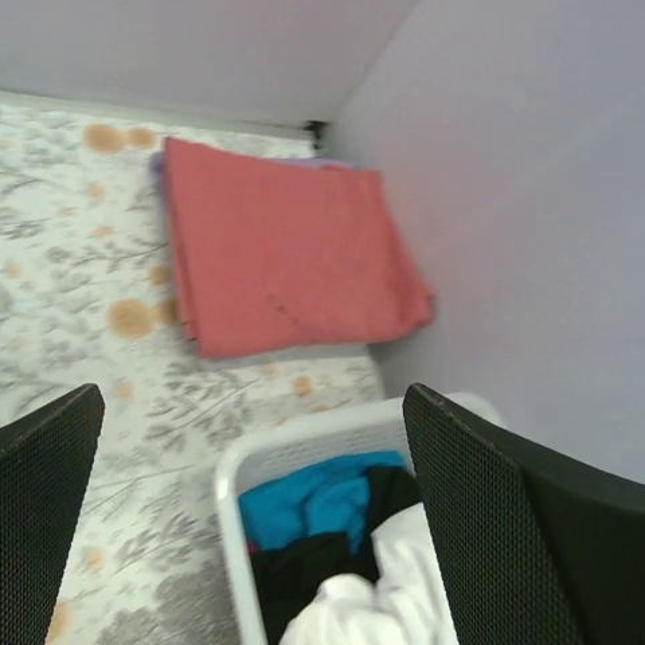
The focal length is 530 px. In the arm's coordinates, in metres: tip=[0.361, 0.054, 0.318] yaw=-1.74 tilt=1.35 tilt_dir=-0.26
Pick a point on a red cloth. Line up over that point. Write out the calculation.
Red cloth: at (290, 258)
Going straight down, the gripper lands at: (112, 515)
Offset right in the image ~ 0.132 m
Offset up in the image ~ 0.233 m
Image right, in the arm's axes = (cos(yaw), sin(yaw)) = (cos(-1.74), sin(-1.74)) = (-0.168, -0.986)
Image up, in the arm's axes = (-sin(yaw), cos(yaw)) = (0.986, -0.168)
Move = offset right * image right + offset up * image up = 0.132 * (-0.168, -0.986) + 0.233 * (0.986, -0.168) = (0.208, -0.169) m
New position = tip + move = (0.361, 0.054) + (0.208, -0.169) = (0.569, -0.115) m
Length of the move = sqrt(0.208**2 + (-0.169)**2) = 0.268 m
Lined up already (within 0.02 m)? 0.268 >= 0.02, so no
